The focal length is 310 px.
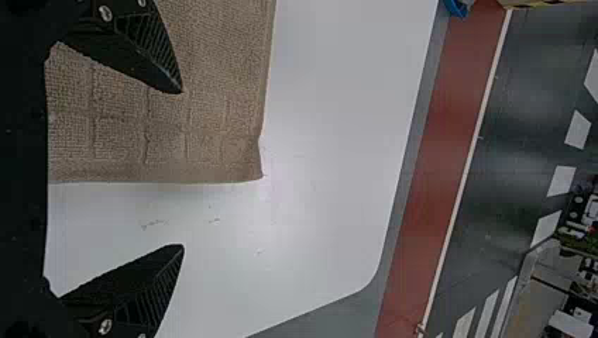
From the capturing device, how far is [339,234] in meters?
0.369

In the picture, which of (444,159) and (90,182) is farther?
(444,159)

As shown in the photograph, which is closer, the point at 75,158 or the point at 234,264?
the point at 75,158

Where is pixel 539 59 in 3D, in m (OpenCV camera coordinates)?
(2.466, -1.130, 3.171)

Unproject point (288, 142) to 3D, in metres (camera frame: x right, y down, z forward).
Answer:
(-0.014, -0.023, 0.287)

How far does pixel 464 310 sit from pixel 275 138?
425.9 cm

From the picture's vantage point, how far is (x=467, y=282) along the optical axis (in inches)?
135.11

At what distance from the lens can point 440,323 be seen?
319.4 cm

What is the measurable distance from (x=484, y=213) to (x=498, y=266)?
1.479 metres

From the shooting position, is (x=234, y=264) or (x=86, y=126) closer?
(x=86, y=126)

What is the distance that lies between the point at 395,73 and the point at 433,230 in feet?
7.921

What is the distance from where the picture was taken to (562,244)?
256.56 inches

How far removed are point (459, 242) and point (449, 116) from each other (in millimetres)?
1413

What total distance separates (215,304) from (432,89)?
78.89 inches

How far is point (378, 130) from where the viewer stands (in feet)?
1.207

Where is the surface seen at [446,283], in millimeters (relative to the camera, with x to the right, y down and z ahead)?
(1415, 1153, 3014)

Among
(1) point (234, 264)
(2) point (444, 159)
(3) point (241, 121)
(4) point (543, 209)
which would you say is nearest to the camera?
(3) point (241, 121)

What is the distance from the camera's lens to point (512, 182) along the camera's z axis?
363.0 cm

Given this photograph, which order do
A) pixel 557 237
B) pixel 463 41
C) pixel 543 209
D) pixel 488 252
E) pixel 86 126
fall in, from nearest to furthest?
pixel 86 126
pixel 463 41
pixel 488 252
pixel 543 209
pixel 557 237

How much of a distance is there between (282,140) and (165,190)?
4.28 inches

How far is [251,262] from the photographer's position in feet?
0.964

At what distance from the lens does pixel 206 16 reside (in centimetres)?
20.5

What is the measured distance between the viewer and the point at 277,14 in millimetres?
247
